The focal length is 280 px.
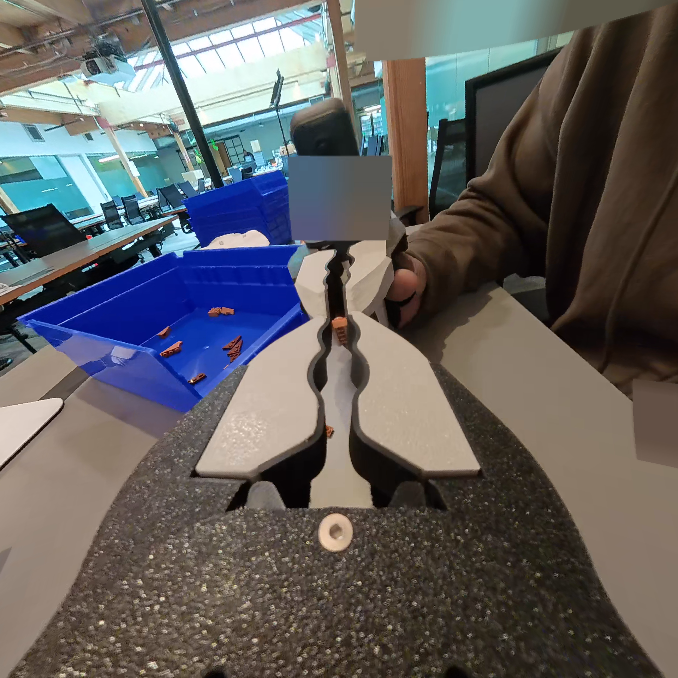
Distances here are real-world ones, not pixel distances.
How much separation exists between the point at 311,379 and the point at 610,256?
0.294 meters

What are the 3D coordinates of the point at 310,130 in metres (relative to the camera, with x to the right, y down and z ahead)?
(-0.020, -0.148, 0.201)

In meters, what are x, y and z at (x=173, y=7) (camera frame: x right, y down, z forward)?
(-2.352, -4.706, 4.035)

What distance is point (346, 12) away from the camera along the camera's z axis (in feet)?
15.311

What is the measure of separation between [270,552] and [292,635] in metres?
0.011

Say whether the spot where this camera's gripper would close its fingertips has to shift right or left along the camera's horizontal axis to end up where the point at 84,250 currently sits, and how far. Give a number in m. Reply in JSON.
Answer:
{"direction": "left", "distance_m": 1.896}

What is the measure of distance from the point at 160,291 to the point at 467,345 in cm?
45.6

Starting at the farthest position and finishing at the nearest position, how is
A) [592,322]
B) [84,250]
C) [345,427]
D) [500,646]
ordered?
[84,250] → [592,322] → [345,427] → [500,646]

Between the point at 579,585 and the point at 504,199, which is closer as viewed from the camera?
the point at 579,585

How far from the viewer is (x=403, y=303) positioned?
26.3 centimetres

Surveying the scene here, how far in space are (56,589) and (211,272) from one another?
0.372 metres

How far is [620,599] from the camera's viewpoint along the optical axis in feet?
0.428

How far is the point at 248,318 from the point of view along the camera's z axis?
43.8 centimetres

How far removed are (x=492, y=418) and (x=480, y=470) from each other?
0.018 m

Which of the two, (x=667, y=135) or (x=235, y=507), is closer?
(x=235, y=507)

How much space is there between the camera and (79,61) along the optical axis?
414.4 centimetres

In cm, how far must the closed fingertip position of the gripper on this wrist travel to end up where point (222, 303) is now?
38.1

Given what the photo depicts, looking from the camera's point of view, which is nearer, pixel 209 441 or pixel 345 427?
pixel 209 441

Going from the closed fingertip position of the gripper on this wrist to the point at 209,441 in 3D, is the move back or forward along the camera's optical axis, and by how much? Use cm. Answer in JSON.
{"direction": "back", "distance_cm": 7.4}

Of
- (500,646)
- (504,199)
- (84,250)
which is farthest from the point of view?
(84,250)

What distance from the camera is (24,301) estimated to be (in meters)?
1.534

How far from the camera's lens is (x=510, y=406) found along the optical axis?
223 millimetres

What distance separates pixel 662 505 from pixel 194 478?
0.771 feet

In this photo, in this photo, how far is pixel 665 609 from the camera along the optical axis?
125mm

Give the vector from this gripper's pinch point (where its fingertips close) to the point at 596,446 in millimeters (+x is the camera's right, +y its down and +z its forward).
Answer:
(170, 80, 42)

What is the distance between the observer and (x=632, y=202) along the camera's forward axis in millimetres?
221

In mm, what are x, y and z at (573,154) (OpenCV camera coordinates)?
(221, -174, 268)
